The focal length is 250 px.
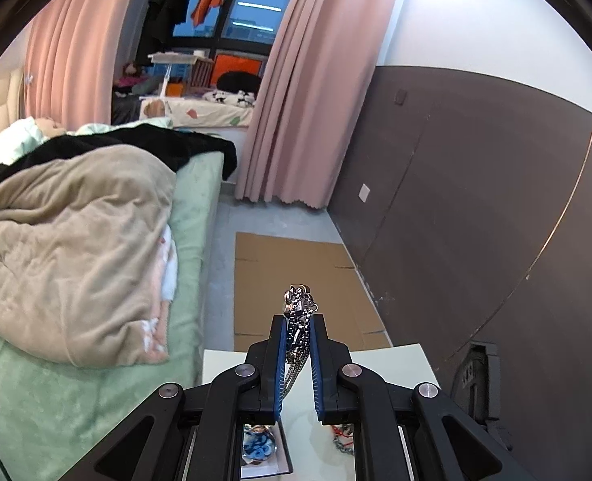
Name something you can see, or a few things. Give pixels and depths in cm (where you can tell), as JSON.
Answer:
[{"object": "white table", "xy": [395, 365], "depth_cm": 41.5}, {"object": "blue glass pendant", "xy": [259, 441]}, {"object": "bunched silver chain", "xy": [299, 320]}]

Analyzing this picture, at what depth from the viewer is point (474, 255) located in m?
0.678

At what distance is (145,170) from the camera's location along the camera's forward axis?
1.744 feet

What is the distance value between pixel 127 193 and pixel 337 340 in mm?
918

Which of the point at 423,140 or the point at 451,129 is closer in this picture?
the point at 451,129

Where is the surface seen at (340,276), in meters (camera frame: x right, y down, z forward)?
(0.238, 0.193, 1.317)

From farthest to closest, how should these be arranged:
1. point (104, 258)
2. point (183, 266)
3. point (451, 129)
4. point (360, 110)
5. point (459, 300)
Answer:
point (360, 110), point (451, 129), point (459, 300), point (183, 266), point (104, 258)

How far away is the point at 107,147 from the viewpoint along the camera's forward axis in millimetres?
486

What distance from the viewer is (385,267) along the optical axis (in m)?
1.157

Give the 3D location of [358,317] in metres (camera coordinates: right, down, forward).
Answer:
(0.292, 0.357, 1.100)

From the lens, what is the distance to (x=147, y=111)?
4.093 feet

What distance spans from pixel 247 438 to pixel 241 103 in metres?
1.662

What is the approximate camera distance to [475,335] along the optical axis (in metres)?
0.610

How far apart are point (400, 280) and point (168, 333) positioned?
0.969m

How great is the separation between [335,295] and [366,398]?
3.814ft

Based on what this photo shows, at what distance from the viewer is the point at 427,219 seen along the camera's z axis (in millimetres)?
922

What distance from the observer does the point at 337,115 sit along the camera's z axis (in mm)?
1428

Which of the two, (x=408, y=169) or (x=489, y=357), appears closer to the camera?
(x=489, y=357)
